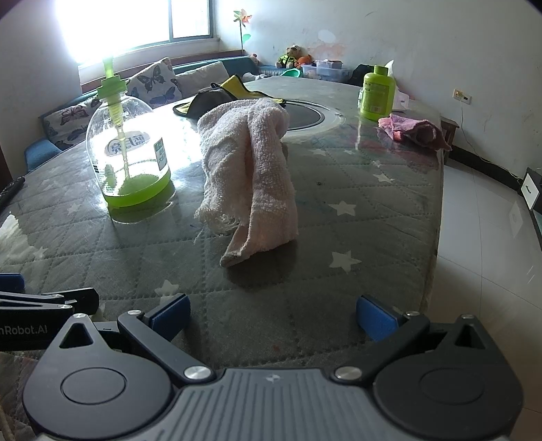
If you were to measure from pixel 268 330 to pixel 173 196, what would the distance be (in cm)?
17.7

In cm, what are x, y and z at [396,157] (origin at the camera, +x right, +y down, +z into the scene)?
(18.2, -9.4, 33.6)

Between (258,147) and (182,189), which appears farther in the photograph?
(182,189)

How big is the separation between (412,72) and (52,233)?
2.585 meters

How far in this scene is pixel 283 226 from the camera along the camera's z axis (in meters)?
0.171

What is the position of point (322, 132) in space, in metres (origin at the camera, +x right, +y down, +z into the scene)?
(0.085, -0.147, 0.404)

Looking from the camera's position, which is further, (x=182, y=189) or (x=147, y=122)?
(x=182, y=189)

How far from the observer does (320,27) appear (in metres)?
2.049

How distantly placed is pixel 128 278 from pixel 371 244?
19.4 centimetres

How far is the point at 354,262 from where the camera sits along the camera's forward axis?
18.2 cm

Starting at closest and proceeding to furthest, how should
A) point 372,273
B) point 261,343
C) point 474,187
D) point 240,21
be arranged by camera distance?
point 261,343 < point 372,273 < point 474,187 < point 240,21

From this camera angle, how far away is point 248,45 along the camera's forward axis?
2.585m

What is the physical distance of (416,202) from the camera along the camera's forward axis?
0.246 meters

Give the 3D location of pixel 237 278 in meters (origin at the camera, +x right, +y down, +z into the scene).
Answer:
(-0.023, 0.040, 0.173)

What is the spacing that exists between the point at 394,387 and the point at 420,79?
2549 mm

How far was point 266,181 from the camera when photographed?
0.594ft

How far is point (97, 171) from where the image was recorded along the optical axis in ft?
0.695

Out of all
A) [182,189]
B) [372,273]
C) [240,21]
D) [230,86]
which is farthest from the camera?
[240,21]

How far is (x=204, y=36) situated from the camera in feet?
8.623

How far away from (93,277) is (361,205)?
0.251m

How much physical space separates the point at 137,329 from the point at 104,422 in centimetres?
4.5

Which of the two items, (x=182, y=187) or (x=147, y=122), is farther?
(x=182, y=187)

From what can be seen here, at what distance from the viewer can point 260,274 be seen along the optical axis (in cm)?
17.6
